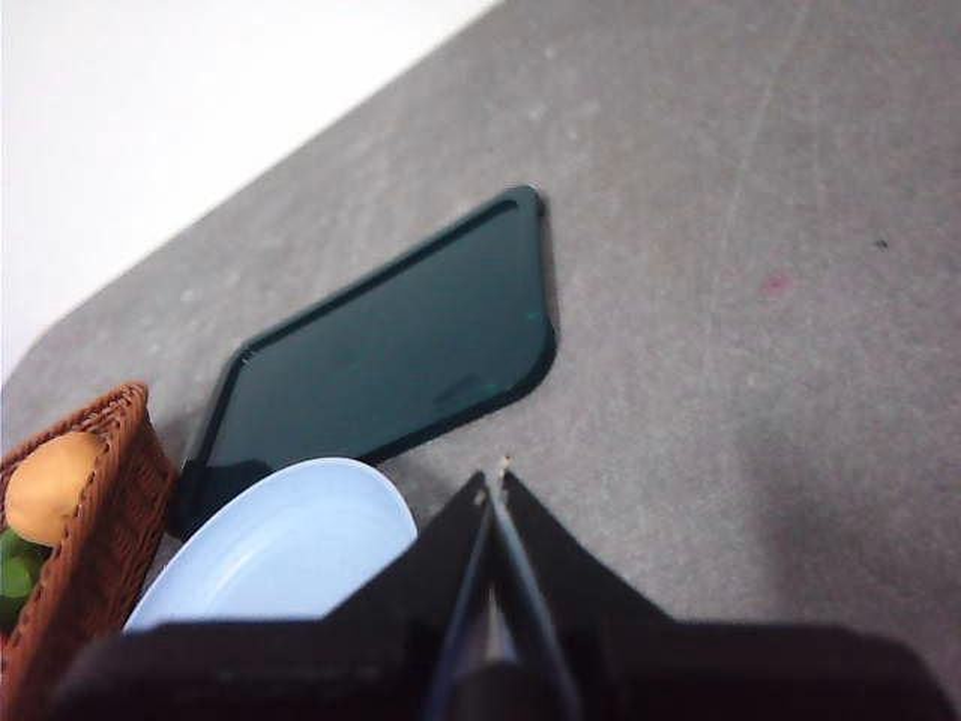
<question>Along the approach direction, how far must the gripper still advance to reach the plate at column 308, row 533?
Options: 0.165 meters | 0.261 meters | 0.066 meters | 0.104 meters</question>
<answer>0.165 meters</answer>
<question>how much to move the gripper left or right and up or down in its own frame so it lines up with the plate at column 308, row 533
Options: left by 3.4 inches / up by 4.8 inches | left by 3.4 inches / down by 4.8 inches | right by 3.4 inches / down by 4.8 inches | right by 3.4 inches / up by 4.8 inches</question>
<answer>left by 3.4 inches / down by 4.8 inches</answer>
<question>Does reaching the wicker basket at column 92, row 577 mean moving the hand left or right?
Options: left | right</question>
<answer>left</answer>
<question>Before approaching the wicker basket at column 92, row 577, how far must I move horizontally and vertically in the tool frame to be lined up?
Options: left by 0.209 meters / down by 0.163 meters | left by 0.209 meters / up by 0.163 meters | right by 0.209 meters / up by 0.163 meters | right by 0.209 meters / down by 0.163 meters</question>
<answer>left by 0.209 meters / down by 0.163 meters</answer>
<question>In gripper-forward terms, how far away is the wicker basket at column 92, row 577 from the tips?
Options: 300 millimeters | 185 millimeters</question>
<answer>185 millimeters</answer>
